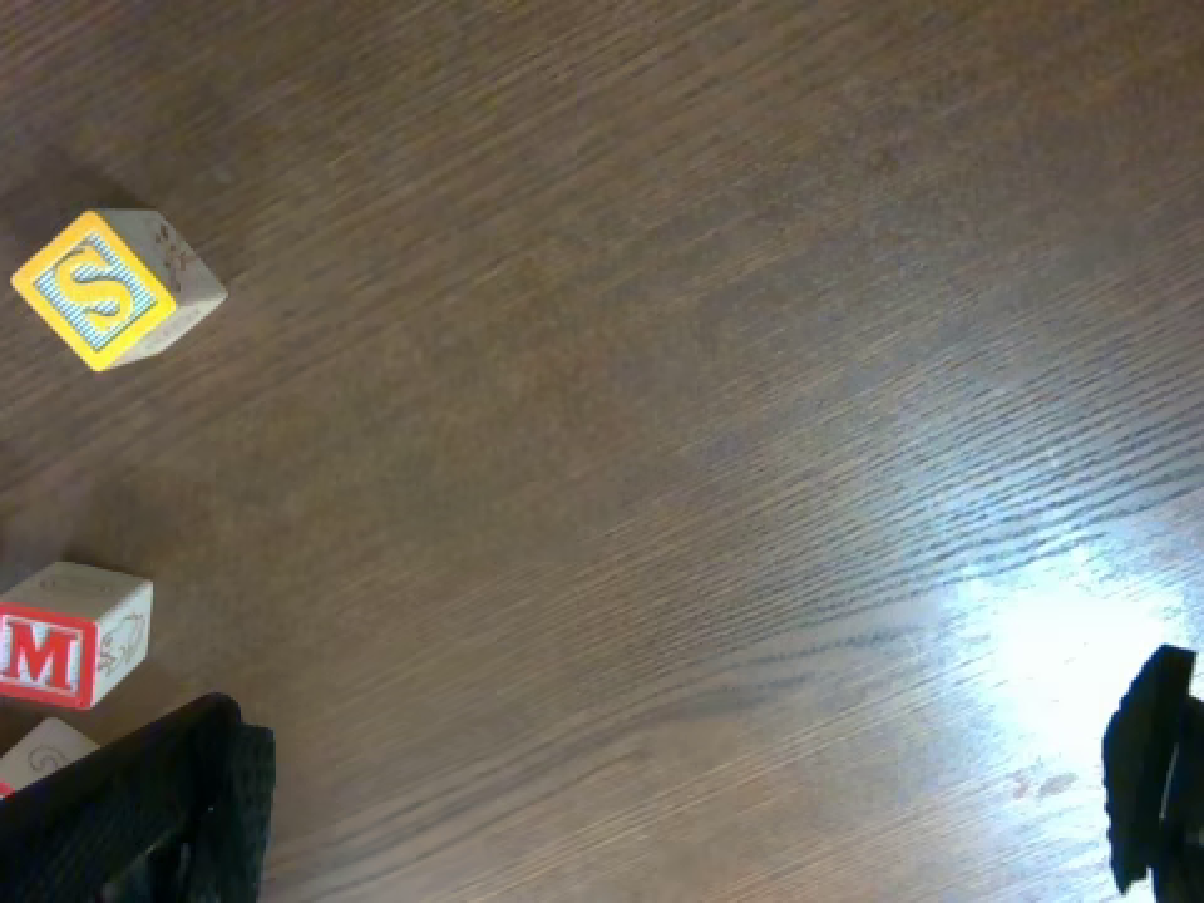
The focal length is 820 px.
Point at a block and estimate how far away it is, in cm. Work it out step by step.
Location: (119, 287)
Edges: (61, 337), (176, 236)
Size in pixels = sqrt((176 - 61)**2 + (337 - 236)**2) = 153 px
Real size ~ 3.9 cm
Distance = focal length * real size / size in pixels = 820 * 3.9 / 153 = 20.9 cm
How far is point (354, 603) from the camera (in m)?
0.266
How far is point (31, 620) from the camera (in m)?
0.231
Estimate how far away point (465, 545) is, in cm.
26.2
